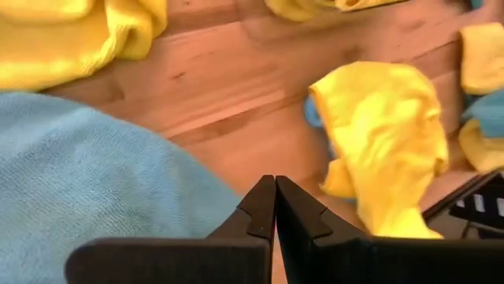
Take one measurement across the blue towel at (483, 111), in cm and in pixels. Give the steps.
Physical size ≈ 6.0 cm
Endpoints: (483, 96), (483, 136)
Apparent size = 136 − 96 = 40 px
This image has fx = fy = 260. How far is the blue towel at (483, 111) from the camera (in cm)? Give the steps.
Distance = focal length × physical size / apparent size = 260 × 6.0 / 40 = 39.0 cm
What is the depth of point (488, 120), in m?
0.352
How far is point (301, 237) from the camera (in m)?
0.068
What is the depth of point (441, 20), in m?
0.374
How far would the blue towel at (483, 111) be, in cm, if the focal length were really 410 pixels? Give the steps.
Distance = focal length × physical size / apparent size = 410 × 6.0 / 40 = 61.5 cm
